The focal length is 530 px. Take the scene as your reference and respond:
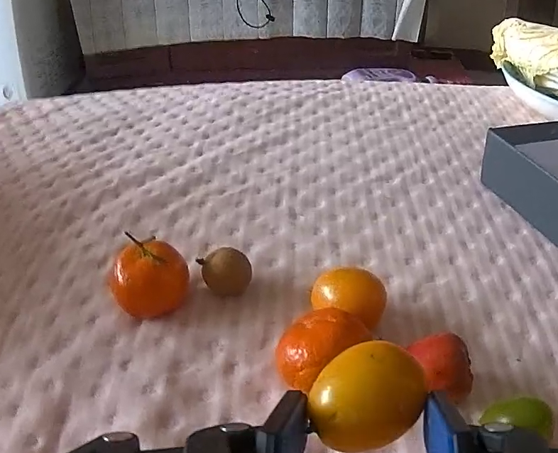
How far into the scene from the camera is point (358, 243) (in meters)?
0.30

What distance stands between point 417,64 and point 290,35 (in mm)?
486

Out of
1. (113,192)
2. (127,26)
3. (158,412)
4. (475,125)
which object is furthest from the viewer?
(127,26)

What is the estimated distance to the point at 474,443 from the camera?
0.338 feet

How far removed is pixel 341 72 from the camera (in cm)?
176.4

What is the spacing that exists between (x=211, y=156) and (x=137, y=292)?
0.17 m

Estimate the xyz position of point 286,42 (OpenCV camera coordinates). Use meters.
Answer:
(0.010, -0.613, 1.703)

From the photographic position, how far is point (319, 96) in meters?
0.49

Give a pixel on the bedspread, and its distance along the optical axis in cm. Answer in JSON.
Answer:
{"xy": [297, 175], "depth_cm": 37.0}

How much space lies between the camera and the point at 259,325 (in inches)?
9.89

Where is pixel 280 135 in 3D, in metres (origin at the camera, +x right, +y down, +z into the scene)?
(0.000, -0.074, 0.425)

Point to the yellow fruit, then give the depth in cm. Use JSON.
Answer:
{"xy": [368, 394], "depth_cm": 13.9}

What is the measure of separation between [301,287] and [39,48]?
1.74 meters

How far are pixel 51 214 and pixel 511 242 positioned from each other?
0.30 m

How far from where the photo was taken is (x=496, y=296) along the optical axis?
259 millimetres

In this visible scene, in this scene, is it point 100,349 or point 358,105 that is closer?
point 100,349

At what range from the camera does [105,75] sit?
1802 mm

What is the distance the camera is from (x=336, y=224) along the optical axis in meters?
0.32

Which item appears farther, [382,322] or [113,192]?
[113,192]
